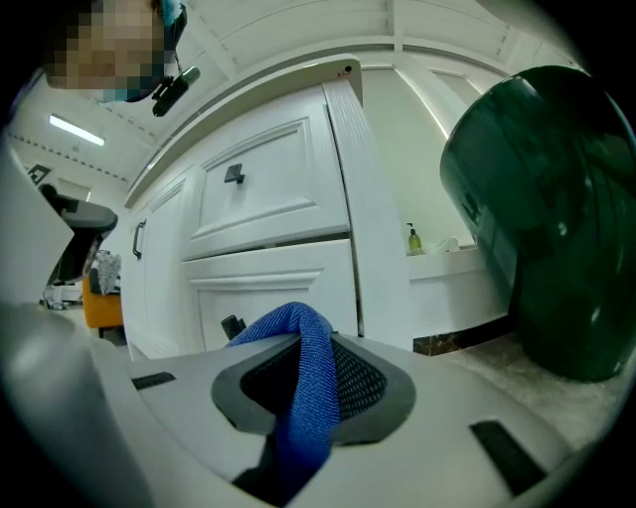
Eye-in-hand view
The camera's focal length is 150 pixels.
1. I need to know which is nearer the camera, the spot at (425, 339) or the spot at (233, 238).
the spot at (233, 238)
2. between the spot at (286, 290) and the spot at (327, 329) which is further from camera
the spot at (286, 290)
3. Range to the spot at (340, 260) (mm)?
156 mm
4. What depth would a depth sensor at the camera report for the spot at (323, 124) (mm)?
176 mm
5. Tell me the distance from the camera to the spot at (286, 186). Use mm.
184 mm
